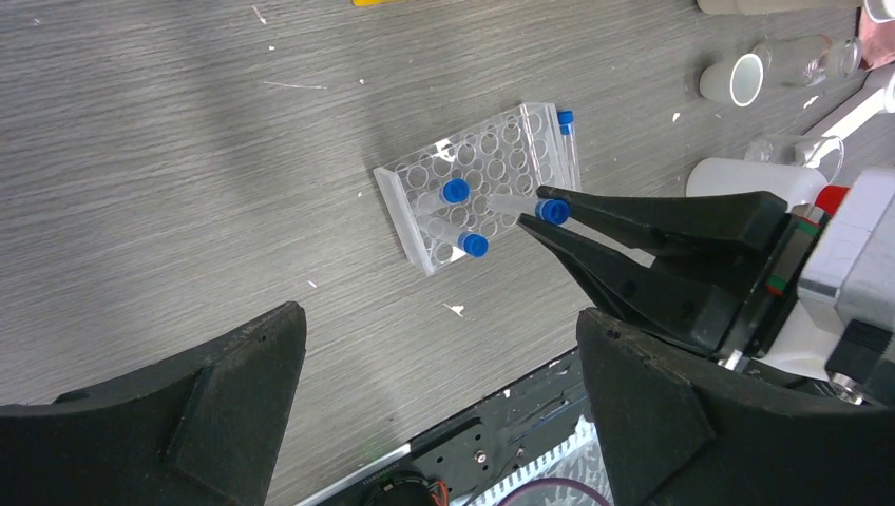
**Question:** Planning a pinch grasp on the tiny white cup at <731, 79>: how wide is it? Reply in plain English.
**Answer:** The width of the tiny white cup at <731, 79> is 0.054 m.

